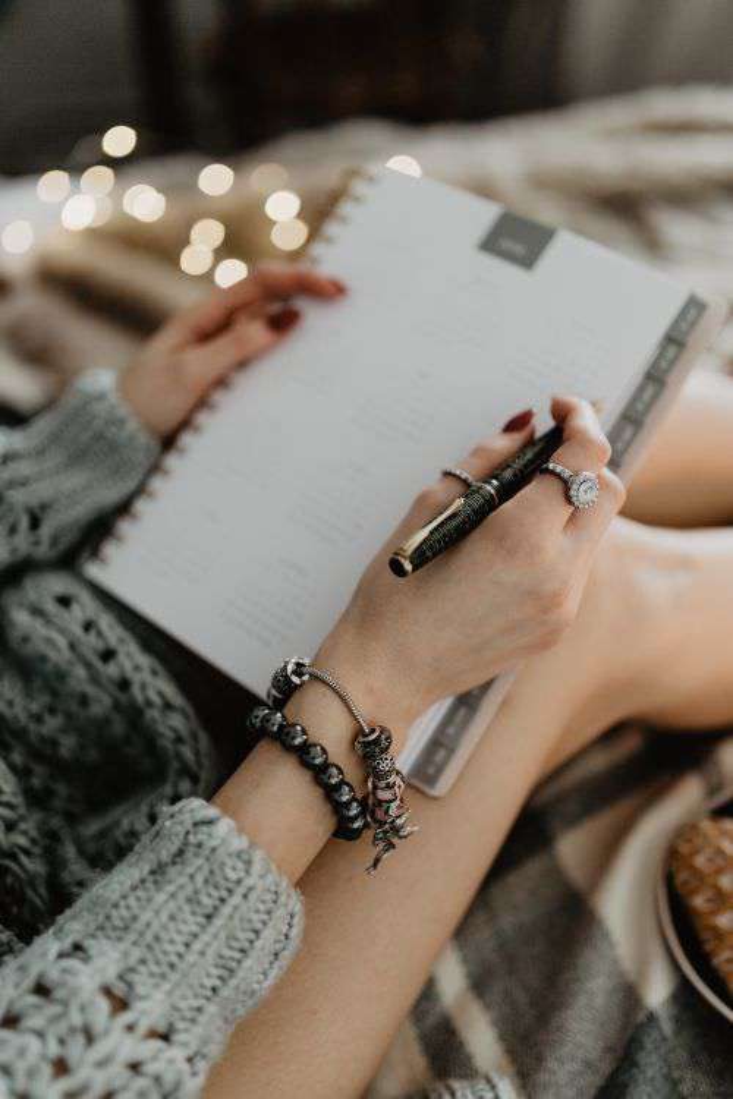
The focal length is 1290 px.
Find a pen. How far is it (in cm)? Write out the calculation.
Location: (474, 506)
Edges: (393, 572), (562, 433)
Size in pixels = √((562 - 393)² + (572 - 433)²) = 219 px
Real size ≈ 7.6 cm
Distance = focal length × real size / size in pixels = 1290 × 7.6 / 219 = 44.8 cm
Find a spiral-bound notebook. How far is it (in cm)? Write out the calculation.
Location: (386, 421)
Edges: (157, 623), (588, 241)
Size in pixels = √((588 - 157)² + (623 - 241)²) = 576 px
Real size ≈ 23.5 cm
Distance = focal length × real size / size in pixels = 1290 × 23.5 / 576 = 52.6 cm
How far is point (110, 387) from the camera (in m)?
0.588
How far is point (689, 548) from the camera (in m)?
0.544
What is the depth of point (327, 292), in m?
0.554
